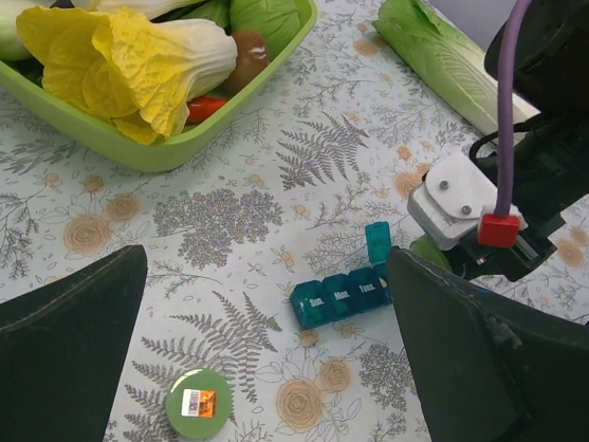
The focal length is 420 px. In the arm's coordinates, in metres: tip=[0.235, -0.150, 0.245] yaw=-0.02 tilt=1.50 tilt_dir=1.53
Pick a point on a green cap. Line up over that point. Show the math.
Green cap: at (186, 399)
Where the gripper would land: (197, 384)
Offset right in the picture ≈ -0.007 m
Offset up in the picture ≈ -0.010 m
Picture right, in the arm's axes = (cos(yaw), sin(yaw)) = (cos(-0.02), sin(-0.02)) = (1.000, -0.020)
Picture up, in the arm's axes = (-sin(yaw), cos(yaw)) = (0.020, 1.000)
Move = offset right × picture right + offset up × picture up = -0.007 × (1.000, -0.020) + (-0.010) × (0.020, 1.000) = (-0.007, -0.010) m
New position = tip + move = (0.235, -0.150) + (-0.007, -0.010) = (0.228, -0.160) m
Length of the move = √((-0.007)² + (-0.010)²) = 0.012 m
Lined up to begin with (within 0.02 m)? 0.012 < 0.02, so yes
